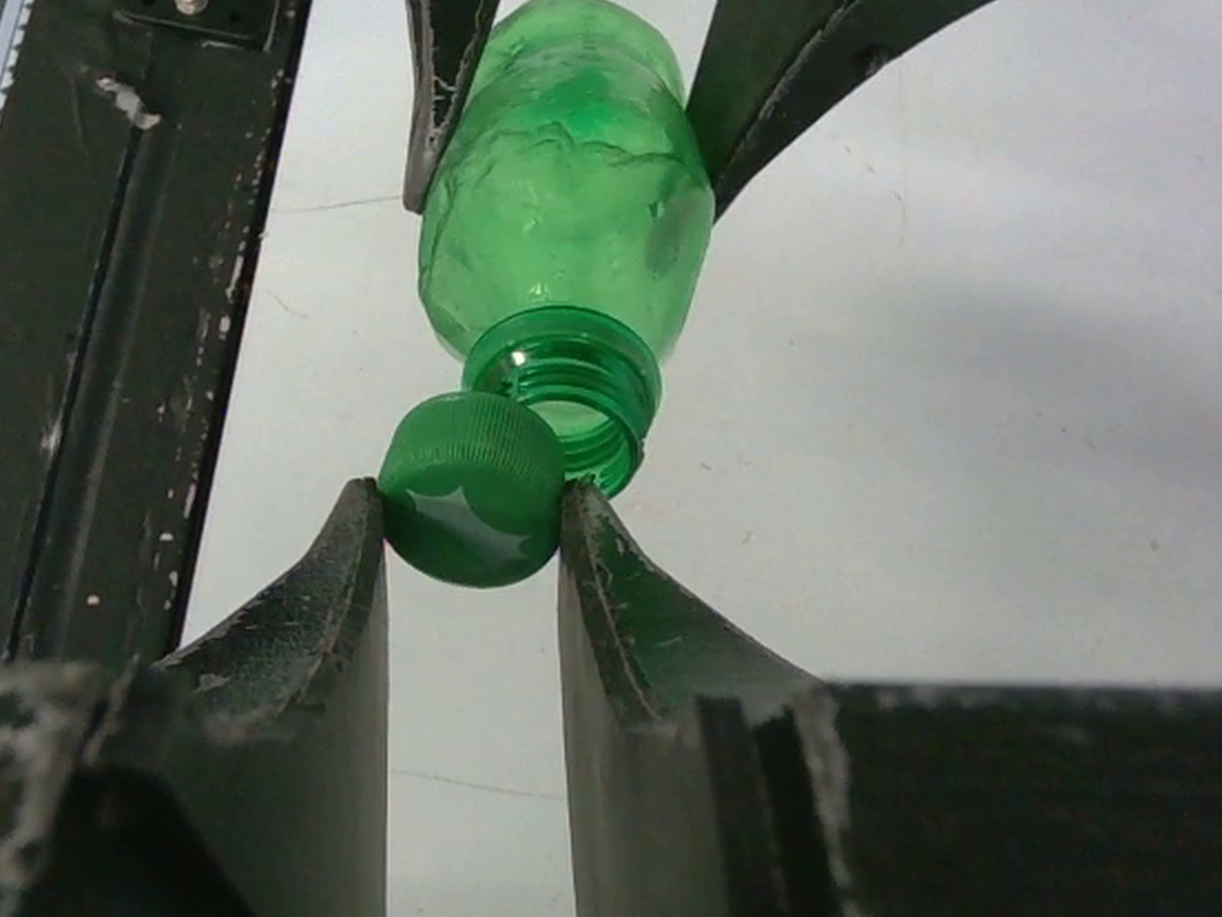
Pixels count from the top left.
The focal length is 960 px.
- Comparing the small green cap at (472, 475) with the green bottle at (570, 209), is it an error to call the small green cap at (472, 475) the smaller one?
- no
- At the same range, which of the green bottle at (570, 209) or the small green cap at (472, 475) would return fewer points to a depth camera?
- the small green cap
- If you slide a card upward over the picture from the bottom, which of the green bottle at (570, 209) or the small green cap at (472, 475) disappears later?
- the green bottle
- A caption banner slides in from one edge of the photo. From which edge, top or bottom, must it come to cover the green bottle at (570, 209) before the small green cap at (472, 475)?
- top
